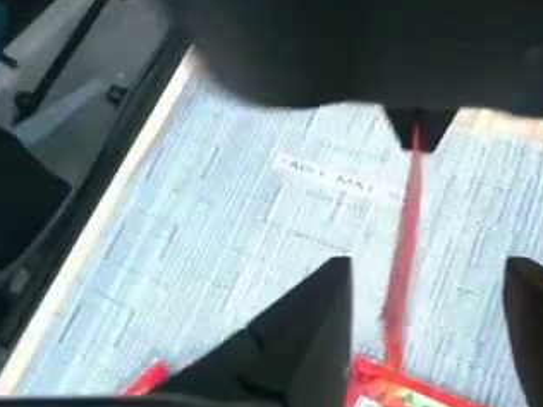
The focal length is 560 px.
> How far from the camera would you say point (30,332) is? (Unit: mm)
It's roughly 383 millimetres from the lens.
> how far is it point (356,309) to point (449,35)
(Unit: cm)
About 24.8 centimetres apart.
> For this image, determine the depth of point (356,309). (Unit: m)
Depth: 0.281 metres.
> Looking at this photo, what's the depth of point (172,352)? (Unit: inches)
The camera is 12.8 inches from point (172,352).
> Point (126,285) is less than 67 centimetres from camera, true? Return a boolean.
True
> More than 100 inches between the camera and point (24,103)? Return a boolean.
False
